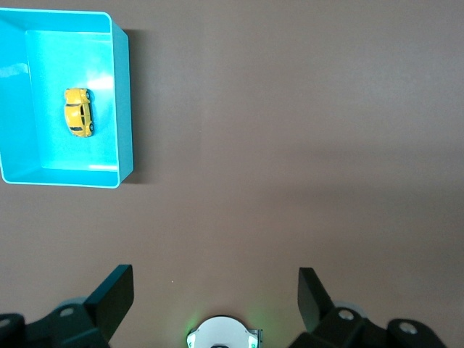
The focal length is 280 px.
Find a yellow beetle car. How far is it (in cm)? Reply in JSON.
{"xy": [77, 116], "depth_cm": 59.2}
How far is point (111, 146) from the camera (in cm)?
64.1
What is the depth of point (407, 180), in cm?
64.9
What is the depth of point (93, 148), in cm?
64.3
